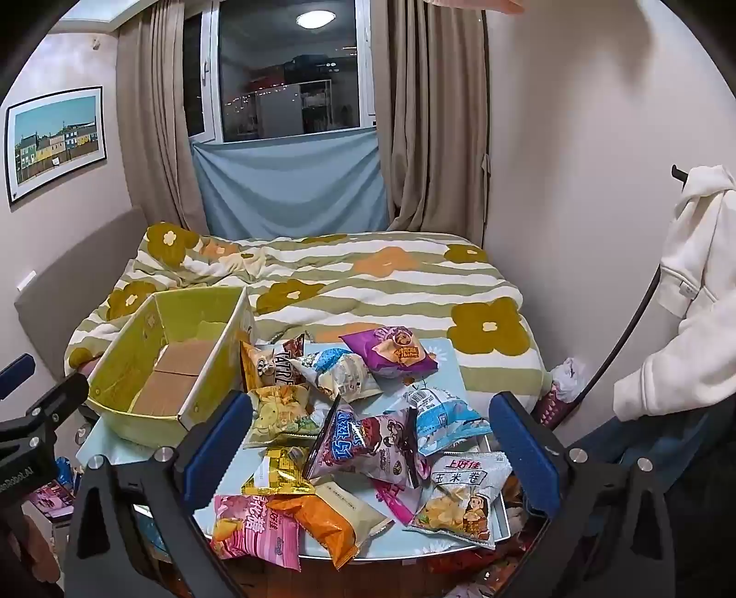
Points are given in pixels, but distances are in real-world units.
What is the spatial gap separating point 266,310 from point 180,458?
92.7cm

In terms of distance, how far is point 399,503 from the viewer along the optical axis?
276 millimetres

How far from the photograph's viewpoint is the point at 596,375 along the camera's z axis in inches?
18.75

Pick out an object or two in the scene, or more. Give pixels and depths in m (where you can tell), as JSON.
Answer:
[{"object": "light blue daisy cloth", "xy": [442, 368], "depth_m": 0.478}, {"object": "purple bag", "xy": [391, 350], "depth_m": 0.436}, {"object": "table", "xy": [229, 477]}, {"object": "pink bag", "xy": [258, 529], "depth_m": 0.208}, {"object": "open yellow-green cardboard box", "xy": [175, 368], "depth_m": 0.471}, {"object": "orange bag", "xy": [327, 520], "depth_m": 0.225}]

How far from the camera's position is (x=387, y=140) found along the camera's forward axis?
4.111 ft

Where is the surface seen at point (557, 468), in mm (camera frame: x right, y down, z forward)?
(55, 45, 59)

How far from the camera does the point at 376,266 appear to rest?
1.134 m

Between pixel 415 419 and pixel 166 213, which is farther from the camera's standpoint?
pixel 166 213

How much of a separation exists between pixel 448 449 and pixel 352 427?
0.132 metres

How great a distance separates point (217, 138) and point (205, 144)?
8.5 centimetres

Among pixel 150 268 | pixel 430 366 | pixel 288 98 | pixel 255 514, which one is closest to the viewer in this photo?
pixel 255 514

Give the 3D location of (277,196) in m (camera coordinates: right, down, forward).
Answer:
(-0.548, -0.705, 1.546)

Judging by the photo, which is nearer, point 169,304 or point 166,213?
point 169,304

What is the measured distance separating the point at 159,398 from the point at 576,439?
1.173 m

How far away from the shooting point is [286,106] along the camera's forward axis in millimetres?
1273

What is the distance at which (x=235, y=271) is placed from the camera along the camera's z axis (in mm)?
1150

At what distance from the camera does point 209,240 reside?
1.257 metres

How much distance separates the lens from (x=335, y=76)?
1.188 meters
